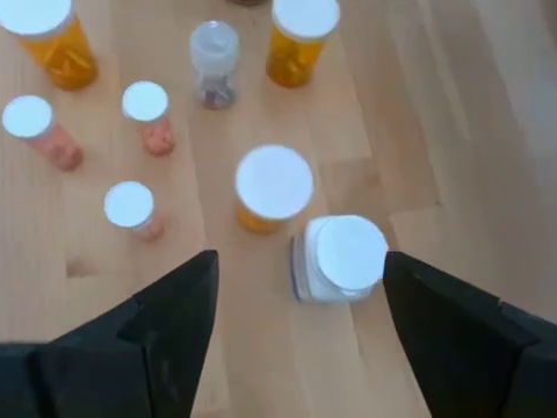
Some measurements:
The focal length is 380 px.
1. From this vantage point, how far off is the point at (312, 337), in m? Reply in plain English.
0.265 m.
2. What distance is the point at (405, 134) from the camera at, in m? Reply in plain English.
Close to 0.316 m.
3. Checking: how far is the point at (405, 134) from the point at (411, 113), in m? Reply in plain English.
Roughly 0.021 m.
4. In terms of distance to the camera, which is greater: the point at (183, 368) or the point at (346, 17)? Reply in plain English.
I'd go with the point at (346, 17).
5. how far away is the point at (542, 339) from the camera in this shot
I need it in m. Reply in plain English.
About 0.061 m from the camera.
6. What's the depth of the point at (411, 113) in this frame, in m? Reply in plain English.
That's 0.322 m.
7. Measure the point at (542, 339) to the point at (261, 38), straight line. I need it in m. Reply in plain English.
The distance is about 0.308 m.
